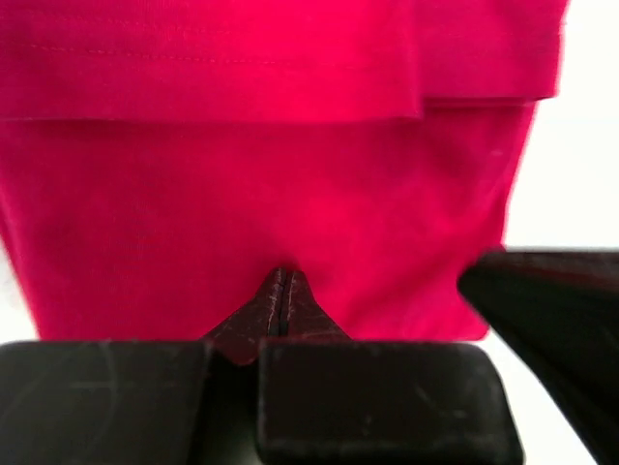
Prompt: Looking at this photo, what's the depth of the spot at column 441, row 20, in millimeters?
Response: Roughly 119 mm.

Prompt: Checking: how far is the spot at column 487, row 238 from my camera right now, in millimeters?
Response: Roughly 177 mm.

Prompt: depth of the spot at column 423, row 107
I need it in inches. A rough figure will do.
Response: Roughly 5 in.

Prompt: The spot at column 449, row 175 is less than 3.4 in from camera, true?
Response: Nope.

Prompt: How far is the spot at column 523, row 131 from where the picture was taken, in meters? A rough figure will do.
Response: Roughly 0.15 m.

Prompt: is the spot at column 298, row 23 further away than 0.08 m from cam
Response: Yep.

